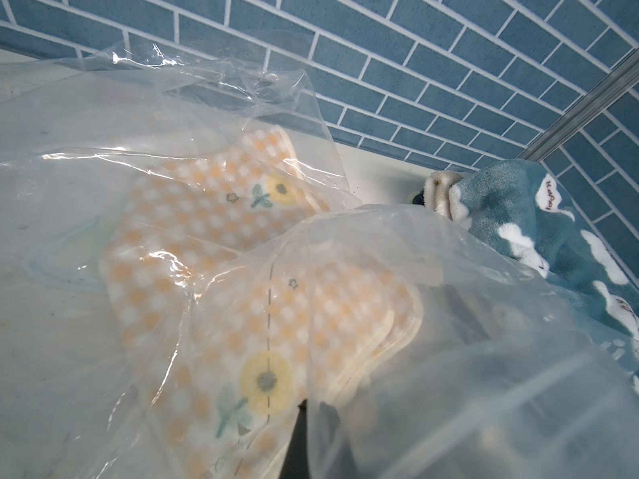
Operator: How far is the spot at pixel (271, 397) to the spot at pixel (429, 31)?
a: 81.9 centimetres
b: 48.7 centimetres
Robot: b
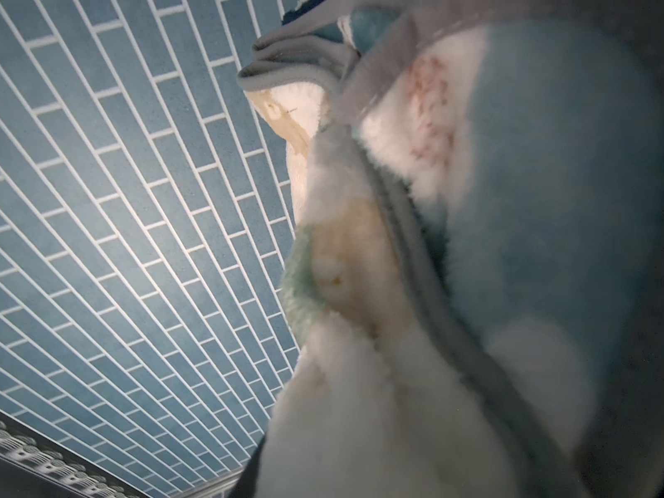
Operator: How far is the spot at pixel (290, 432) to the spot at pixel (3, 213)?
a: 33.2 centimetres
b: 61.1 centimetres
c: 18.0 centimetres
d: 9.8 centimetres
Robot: b
